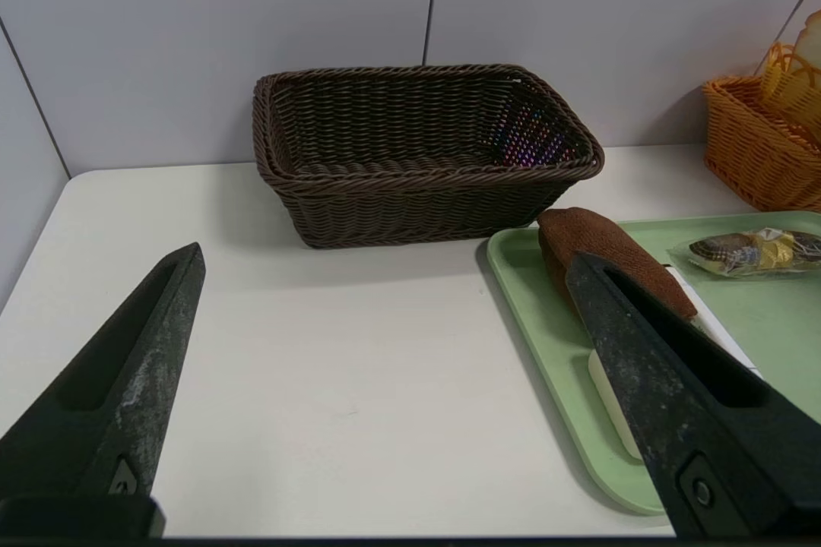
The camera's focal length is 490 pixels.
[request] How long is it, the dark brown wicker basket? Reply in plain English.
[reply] Measured end to end, the dark brown wicker basket is approximately 12 inches.
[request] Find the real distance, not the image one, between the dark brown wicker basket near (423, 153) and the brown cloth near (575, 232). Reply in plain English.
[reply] The direct distance between the dark brown wicker basket near (423, 153) and the brown cloth near (575, 232) works out to 9 inches.
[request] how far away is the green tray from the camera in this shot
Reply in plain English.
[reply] From where the picture was taken, the green tray is about 17 inches away.
